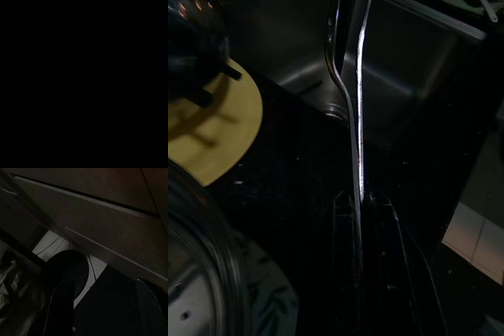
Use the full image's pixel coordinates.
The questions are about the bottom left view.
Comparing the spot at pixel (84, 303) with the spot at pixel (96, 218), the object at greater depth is the spot at pixel (84, 303).
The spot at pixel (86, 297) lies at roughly 95 cm from the camera.
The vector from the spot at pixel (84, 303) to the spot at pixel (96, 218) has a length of 59 cm.
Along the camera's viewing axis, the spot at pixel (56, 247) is 125 cm out.
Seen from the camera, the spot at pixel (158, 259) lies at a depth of 39 cm.
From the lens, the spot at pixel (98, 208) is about 37 cm away.
